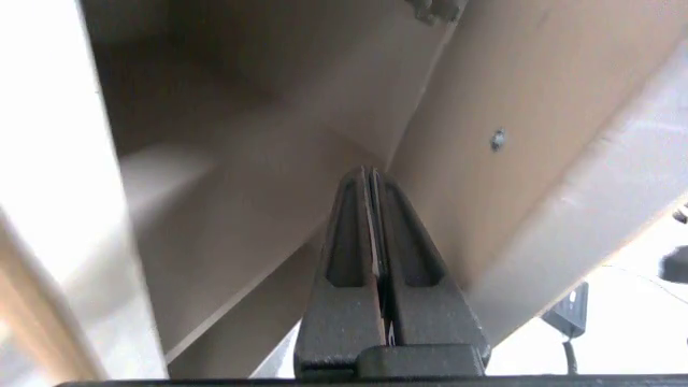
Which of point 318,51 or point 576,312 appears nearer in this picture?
point 318,51

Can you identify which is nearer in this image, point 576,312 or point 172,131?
point 172,131

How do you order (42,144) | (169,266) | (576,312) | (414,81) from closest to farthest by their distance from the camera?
1. (42,144)
2. (169,266)
3. (414,81)
4. (576,312)

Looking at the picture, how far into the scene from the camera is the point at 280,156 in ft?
1.503

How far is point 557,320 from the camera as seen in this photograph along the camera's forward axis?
84.0cm

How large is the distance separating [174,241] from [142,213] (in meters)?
0.049

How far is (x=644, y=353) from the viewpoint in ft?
2.878

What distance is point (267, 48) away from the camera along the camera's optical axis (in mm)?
518

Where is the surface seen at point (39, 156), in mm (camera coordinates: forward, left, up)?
(81, 71, 9)

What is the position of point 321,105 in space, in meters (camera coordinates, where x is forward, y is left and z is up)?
(0.516, 0.030, 0.134)

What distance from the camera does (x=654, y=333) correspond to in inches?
36.51

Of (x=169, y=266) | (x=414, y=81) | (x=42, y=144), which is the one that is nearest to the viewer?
(x=42, y=144)

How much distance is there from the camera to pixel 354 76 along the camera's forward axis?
18.32 inches

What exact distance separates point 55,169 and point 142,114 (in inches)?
17.03

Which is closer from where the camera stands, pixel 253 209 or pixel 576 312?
pixel 253 209

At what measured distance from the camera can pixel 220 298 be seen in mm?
303

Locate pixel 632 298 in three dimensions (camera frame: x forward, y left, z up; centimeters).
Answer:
(100.0, -84.4, -29.6)

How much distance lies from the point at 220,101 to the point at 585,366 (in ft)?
3.164

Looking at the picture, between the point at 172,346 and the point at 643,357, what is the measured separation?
1.106 metres

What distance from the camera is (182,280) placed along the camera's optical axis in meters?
0.307

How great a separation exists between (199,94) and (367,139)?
0.257 m

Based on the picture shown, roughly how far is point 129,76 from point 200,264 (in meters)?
0.351

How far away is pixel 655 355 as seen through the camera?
876 millimetres
